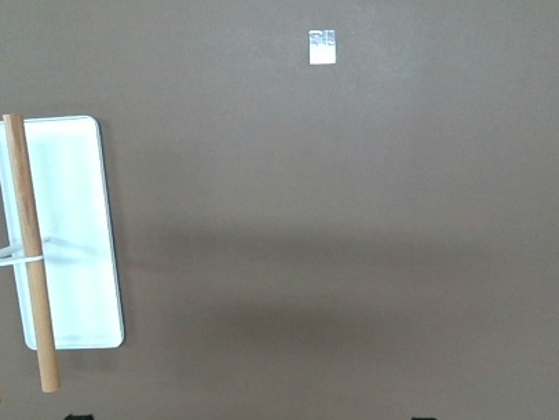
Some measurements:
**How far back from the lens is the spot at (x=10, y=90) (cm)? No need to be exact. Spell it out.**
Fifty-three centimetres.

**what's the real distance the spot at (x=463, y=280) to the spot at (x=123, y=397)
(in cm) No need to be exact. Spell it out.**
Thirty-eight centimetres.

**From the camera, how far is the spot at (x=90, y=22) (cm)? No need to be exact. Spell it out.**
Fifty-two centimetres.

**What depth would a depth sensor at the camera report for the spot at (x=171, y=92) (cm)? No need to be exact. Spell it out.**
Fifty-two centimetres.

